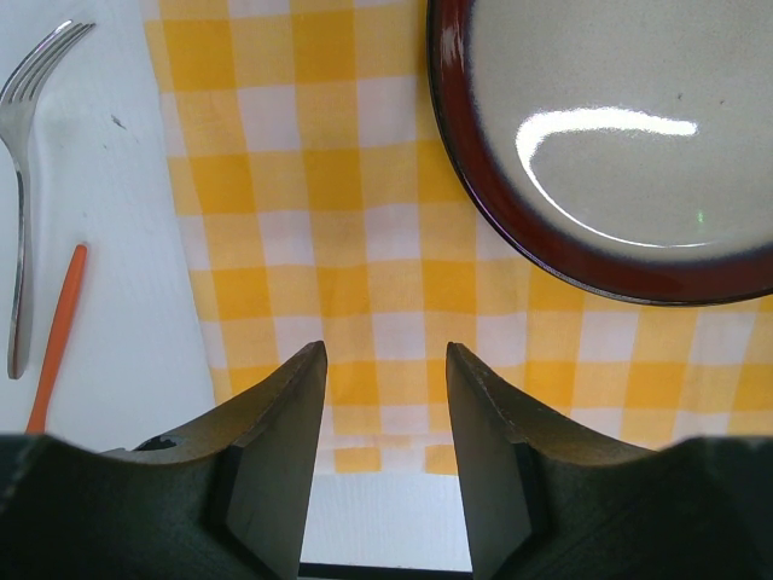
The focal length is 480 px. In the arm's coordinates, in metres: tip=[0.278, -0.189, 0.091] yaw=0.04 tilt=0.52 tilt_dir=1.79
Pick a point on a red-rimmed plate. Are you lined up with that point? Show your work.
Red-rimmed plate: pixel (608, 126)
Where the gripper would land: (402, 279)
Error right in the picture ~ 0.079 m
Error up in the picture ~ 0.066 m
Picture right, in the arm's axes = (cos(yaw), sin(yaw)) = (cos(0.04), sin(0.04)) = (0.999, 0.040)
Picture up, in the arm's axes = (-sin(yaw), cos(yaw)) = (-0.040, 0.999)
Move = error right * picture right + error up * picture up = 0.079 * (0.999, 0.040) + 0.066 * (-0.040, 0.999) = (0.076, 0.069) m
Target = tip + move = (0.278, -0.189) + (0.076, 0.069) = (0.354, -0.120) m
Length of the move = sqrt(0.076**2 + 0.069**2) = 0.103 m
Lined up (within 0.02 m)? 0.103 >= 0.02, so no
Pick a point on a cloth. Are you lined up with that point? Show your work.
Cloth: pixel (331, 226)
Where the gripper would land: (402, 279)
Error right in the picture ~ -0.031 m
Error up in the picture ~ 0.024 m
Picture right, in the arm's axes = (cos(yaw), sin(yaw)) = (cos(0.04), sin(0.04)) = (0.999, 0.040)
Picture up, in the arm's axes = (-sin(yaw), cos(yaw)) = (-0.040, 0.999)
Move = error right * picture right + error up * picture up = -0.031 * (0.999, 0.040) + 0.024 * (-0.040, 0.999) = (-0.032, 0.023) m
Target = tip + move = (0.278, -0.189) + (-0.032, 0.023) = (0.246, -0.166) m
Length of the move = sqrt((-0.032)**2 + 0.023**2) = 0.039 m
Lined up (within 0.02 m)? 0.039 >= 0.02, so no
